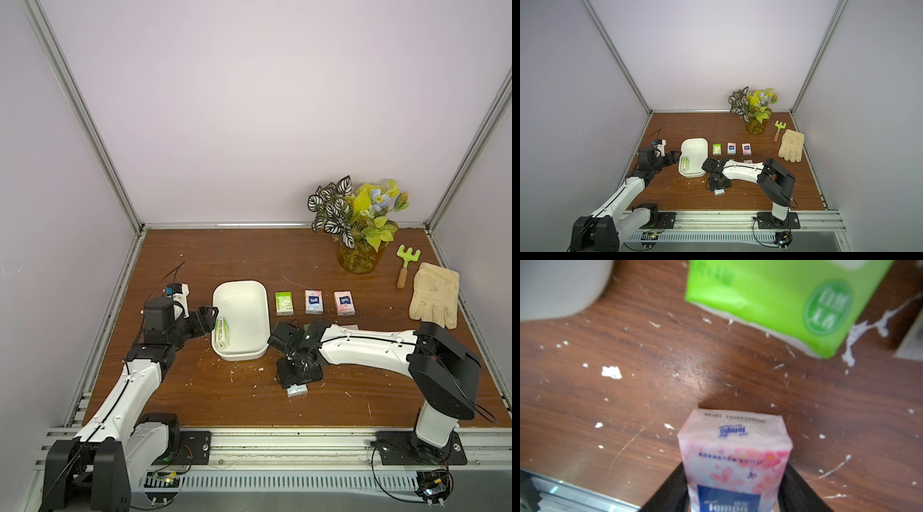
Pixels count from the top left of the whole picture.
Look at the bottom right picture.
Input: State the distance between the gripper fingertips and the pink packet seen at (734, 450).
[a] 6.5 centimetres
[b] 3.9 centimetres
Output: [b]
